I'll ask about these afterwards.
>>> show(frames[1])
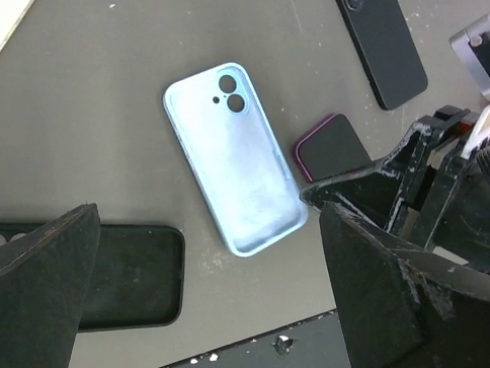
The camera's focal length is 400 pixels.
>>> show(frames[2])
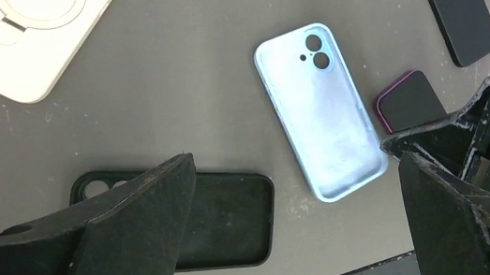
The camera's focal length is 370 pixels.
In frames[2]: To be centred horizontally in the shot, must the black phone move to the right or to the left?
left

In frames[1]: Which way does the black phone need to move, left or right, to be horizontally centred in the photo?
left

